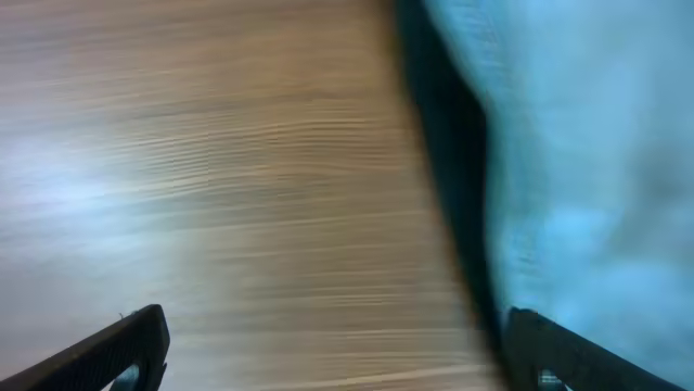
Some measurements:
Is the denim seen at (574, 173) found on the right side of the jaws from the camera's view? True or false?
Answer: True.
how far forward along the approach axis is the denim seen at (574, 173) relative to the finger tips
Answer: 13 centimetres more.
